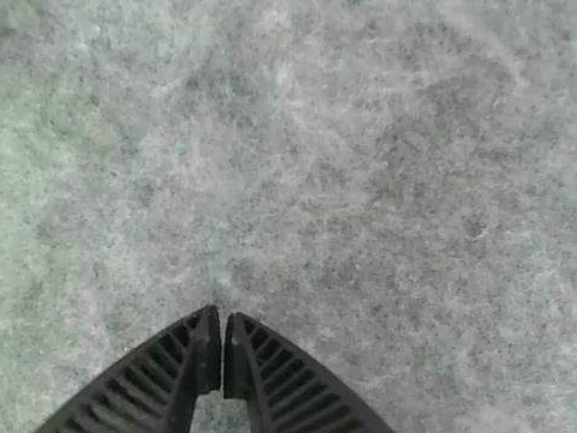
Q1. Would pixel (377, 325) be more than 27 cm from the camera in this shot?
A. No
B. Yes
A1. A

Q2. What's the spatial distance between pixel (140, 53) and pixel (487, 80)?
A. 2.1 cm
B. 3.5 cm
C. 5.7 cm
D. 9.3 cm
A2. D

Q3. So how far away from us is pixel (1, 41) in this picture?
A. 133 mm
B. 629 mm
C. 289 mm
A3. A

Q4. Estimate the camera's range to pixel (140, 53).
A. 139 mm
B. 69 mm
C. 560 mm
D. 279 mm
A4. A

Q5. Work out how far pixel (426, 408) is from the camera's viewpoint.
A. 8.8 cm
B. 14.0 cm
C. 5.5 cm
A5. B

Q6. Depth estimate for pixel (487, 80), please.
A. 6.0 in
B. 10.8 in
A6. A

